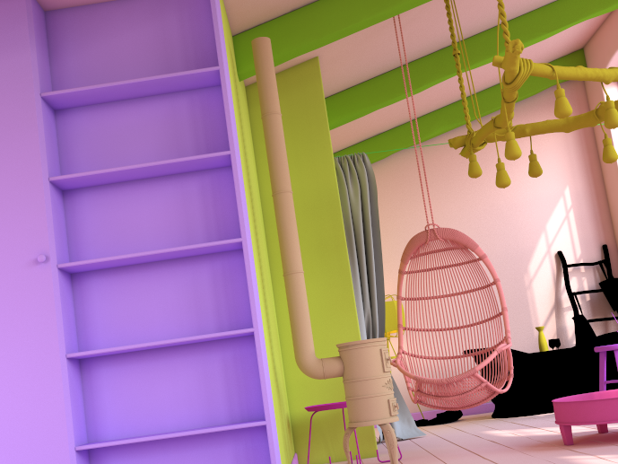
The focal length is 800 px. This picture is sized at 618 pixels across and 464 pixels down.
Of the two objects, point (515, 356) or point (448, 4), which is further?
point (515, 356)

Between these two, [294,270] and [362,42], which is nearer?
[294,270]

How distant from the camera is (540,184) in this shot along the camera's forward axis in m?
9.72

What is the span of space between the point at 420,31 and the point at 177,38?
3100 mm

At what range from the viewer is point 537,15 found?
25.5 ft

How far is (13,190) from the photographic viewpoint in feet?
13.6

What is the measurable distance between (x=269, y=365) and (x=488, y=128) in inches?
95.3

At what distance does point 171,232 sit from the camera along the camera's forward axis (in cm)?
436

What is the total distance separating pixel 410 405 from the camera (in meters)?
9.25

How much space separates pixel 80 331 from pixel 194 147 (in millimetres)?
1191

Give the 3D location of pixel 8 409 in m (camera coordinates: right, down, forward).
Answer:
(-1.52, 0.90, 3.94)

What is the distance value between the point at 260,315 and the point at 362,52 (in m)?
3.42

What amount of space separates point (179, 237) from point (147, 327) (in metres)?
0.52

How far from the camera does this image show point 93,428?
4.16 m

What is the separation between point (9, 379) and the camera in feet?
13.0

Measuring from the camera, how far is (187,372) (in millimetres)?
4213

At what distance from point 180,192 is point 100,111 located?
66 centimetres

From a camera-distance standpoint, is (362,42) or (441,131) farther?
(441,131)

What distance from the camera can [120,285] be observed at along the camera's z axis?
4303mm

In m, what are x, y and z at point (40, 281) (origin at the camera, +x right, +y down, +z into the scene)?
(-1.39, 0.25, 4.05)

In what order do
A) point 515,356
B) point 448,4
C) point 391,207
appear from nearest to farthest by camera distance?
point 448,4 → point 515,356 → point 391,207

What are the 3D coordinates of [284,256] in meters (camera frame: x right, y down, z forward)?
(-0.15, 0.15, 4.85)

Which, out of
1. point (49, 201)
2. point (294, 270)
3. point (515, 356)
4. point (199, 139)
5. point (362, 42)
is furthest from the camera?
point (515, 356)
